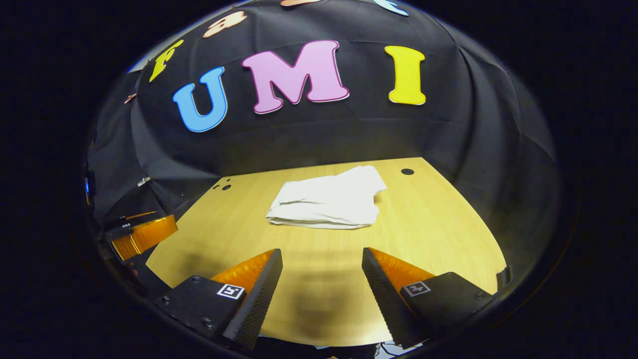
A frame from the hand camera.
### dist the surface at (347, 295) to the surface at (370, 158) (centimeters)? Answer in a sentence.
The segment joining the surface at (347, 295) and the surface at (370, 158) has a length of 63 cm.

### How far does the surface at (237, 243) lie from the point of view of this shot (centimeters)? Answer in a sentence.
Looking through the camera, the surface at (237, 243) is about 40 cm away.

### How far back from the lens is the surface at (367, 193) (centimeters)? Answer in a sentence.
From the lens, the surface at (367, 193) is about 44 cm away.

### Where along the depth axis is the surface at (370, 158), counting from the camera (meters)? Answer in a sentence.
The z-distance from the camera to the surface at (370, 158) is 0.70 m.

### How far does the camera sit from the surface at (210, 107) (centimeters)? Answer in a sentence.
Along the camera's viewing axis, the surface at (210, 107) is 49 cm out.

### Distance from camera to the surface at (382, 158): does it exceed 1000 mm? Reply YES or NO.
NO

